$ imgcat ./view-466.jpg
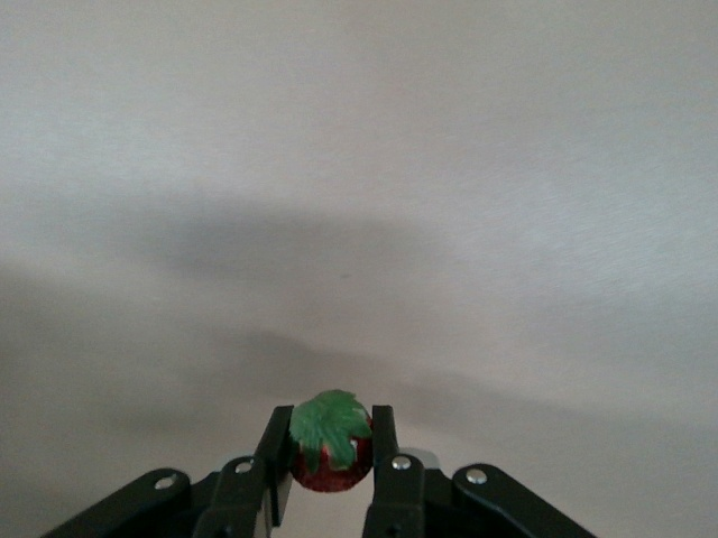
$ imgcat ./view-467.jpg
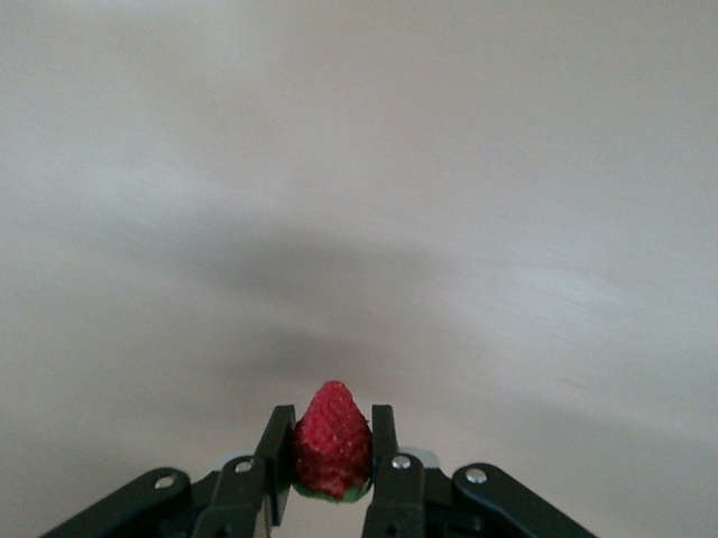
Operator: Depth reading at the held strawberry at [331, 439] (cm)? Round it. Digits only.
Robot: 14
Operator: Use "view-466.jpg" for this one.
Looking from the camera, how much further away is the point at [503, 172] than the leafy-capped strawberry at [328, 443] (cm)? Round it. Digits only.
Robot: 8
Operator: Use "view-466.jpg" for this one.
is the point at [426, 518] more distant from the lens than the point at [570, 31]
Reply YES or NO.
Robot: NO
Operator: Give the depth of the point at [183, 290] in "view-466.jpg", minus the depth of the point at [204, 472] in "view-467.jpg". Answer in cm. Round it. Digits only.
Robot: -6
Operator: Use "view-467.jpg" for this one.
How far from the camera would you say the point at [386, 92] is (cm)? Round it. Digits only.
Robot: 27
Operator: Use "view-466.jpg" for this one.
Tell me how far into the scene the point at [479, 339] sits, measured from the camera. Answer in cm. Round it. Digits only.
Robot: 22
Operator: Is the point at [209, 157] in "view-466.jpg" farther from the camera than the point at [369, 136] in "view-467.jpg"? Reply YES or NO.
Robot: NO
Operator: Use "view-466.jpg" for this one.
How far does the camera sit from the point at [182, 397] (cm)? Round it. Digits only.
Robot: 24
